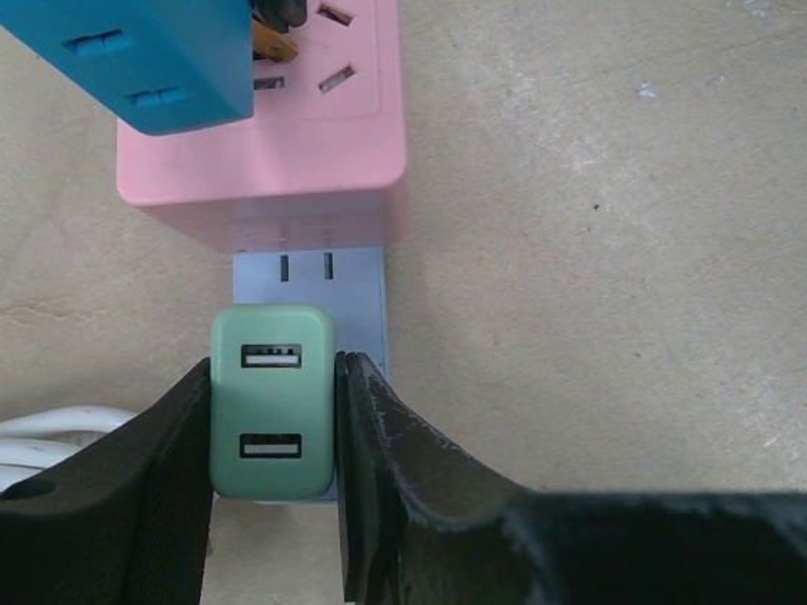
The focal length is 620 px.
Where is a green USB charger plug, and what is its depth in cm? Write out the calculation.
Pixel: (273, 402)
Edges: (272, 305), (272, 499)
Apparent size = 499 − 305 = 194 px
Physical size ≈ 3.9 cm
Depth = focal length × physical size ÷ apparent size = 620 × 3.9 ÷ 194 = 12.5 cm
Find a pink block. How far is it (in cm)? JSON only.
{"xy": [313, 155], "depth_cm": 11.8}
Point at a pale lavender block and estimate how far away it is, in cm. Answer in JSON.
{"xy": [359, 293], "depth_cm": 16.9}
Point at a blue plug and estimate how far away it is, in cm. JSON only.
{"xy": [107, 6], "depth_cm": 6.4}
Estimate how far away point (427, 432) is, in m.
0.096
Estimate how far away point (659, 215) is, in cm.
18.6
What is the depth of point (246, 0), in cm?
9.6
